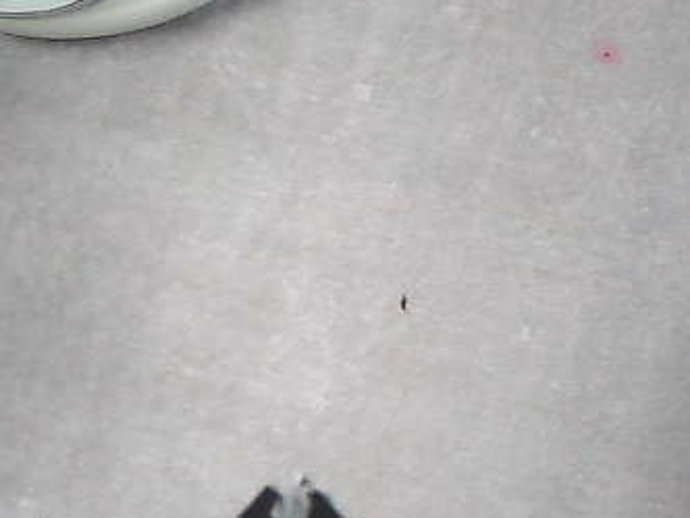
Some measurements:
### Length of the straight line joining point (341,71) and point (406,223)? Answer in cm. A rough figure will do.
It comes to 8 cm.

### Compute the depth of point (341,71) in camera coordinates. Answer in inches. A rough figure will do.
Its depth is about 16 in.

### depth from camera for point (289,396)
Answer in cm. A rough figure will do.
About 35 cm.

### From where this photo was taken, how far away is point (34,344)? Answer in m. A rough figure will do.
Around 0.37 m.

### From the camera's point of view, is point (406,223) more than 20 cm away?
yes

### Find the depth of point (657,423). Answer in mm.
Approximately 334 mm.

